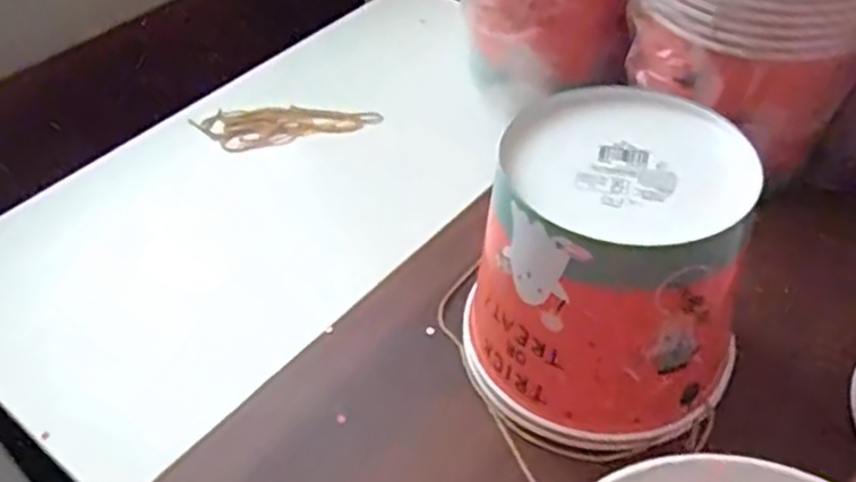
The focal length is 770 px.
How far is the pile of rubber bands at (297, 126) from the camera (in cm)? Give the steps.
Endpoints: (201, 132), (383, 119)
Physical size ~ 16.2 cm
Apparent size = sqrt((383 - 201)**2 + (132 - 119)**2) = 182 px
Depth = focal length * physical size / apparent size = 770 * 16.2 / 182 = 68.5 cm
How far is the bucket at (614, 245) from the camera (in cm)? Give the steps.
Endpoints: (614, 85), (614, 451)
Physical size ~ 20.8 cm
Apparent size = 451 - 85 = 366 px
Depth = focal length * physical size / apparent size = 770 * 20.8 / 366 = 43.8 cm
